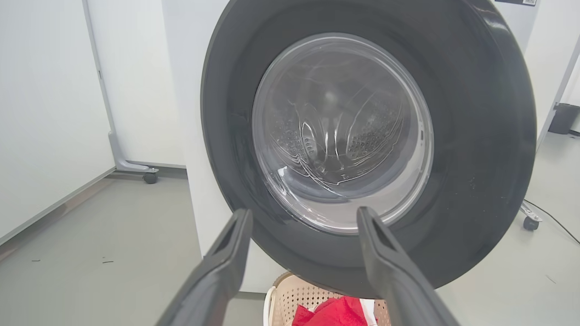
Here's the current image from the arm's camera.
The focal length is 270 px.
Say the depth of the door at (475,157).
Answer: 28.6 cm from the camera.
Is point (152,292) more distant from the camera than 100 cm? (Y/N)
Answer: N
So how far away from us is point (365,325) in this picture?
Answer: Maybe 47.6 cm.
Could you check if point (75,78) is closer to the camera than 58 cm? (Y/N)
Answer: N
Please report how much more distance separates the camera from point (541,210) than from point (510,179).
Answer: Around 91.2 cm, I think.
